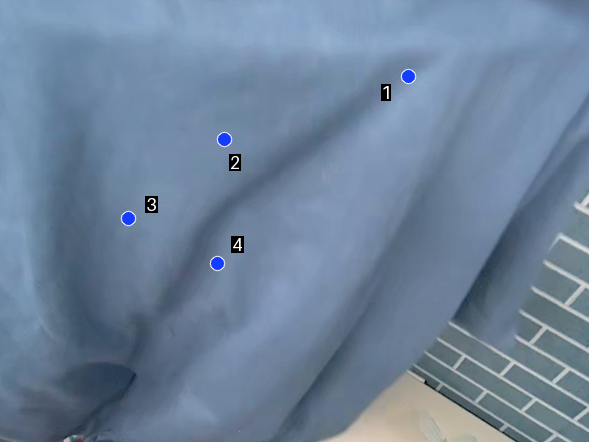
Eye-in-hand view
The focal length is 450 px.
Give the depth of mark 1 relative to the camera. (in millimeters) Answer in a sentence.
The distance between the lens and mark 1 is 165 millimetres.
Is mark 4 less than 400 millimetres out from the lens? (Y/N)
Y
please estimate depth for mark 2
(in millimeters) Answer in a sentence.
From the viewpoint of this photo, mark 2 is 176 millimetres away.
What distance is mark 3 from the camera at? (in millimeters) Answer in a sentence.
Seen from the camera, mark 3 lies at a depth of 196 millimetres.
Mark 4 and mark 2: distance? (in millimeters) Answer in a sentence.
Going straight from mark 4 to mark 2 covers 65 millimetres.
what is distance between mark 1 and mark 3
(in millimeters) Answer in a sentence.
distance from mark 1 to mark 3 is roughly 124 millimetres
